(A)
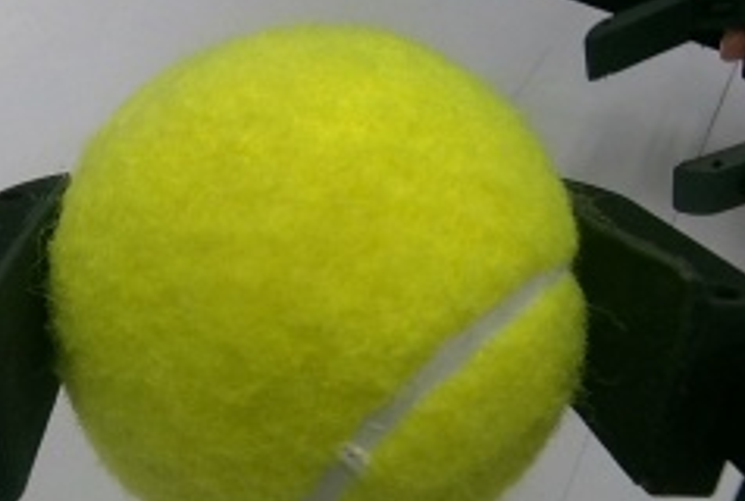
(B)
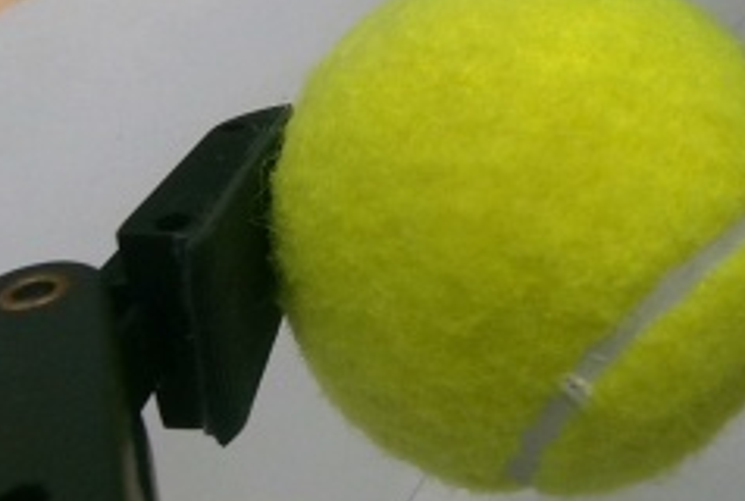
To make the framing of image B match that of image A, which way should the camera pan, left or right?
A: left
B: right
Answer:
B: right
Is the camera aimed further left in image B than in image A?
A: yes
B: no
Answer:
A: yes
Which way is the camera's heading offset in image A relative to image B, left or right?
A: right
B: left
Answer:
A: right
